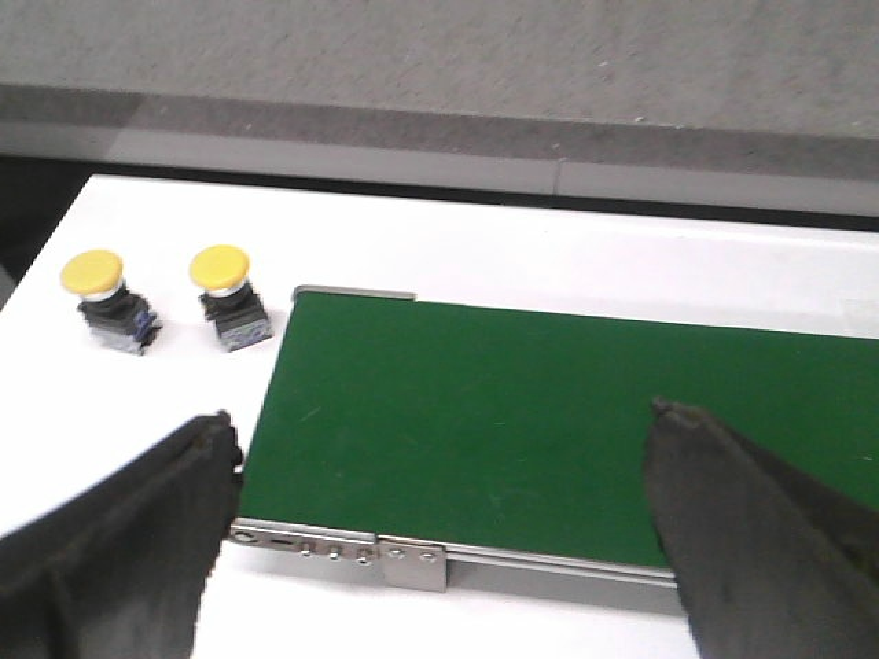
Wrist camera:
Checking: how far is the yellow button at (x=92, y=273) from my camera right now? Reply in plain English. Estimated at 16.9 in.
Judging by the image, how wide do you think the yellow button at (x=92, y=273) is? Reply in plain English. About 1.4 in across.
